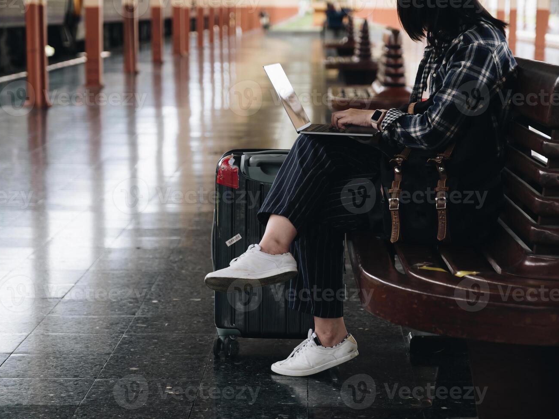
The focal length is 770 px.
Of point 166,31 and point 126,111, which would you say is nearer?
point 126,111

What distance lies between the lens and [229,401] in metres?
2.40

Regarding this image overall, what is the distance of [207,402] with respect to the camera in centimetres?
239

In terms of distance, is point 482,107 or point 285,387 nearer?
point 482,107

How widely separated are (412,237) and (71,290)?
1879mm

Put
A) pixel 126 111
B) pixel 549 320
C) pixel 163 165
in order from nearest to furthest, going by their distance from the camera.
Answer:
1. pixel 549 320
2. pixel 163 165
3. pixel 126 111

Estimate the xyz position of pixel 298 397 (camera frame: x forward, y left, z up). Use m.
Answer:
(2.44, -0.06, -0.60)

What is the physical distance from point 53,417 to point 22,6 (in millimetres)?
13034

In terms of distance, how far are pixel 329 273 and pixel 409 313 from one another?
2.00ft

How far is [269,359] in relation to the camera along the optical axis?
8.98ft

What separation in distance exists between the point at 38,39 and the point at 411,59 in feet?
24.0

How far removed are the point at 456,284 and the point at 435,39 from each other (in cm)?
78

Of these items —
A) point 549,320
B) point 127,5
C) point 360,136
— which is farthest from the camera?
point 127,5

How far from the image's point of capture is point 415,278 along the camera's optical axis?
195 centimetres

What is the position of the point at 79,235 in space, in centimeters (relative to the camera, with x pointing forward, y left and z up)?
(439, 115, -15)

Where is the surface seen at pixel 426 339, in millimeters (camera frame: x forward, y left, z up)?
(2785, -531, -472)

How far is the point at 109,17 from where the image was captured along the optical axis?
68.9ft

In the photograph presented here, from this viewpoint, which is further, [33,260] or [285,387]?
[33,260]

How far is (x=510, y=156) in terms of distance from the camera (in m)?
2.21

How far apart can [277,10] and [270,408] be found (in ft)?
249

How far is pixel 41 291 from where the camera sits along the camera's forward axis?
3.48m

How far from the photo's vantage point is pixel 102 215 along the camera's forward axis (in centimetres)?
484

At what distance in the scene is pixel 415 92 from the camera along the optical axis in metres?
2.44
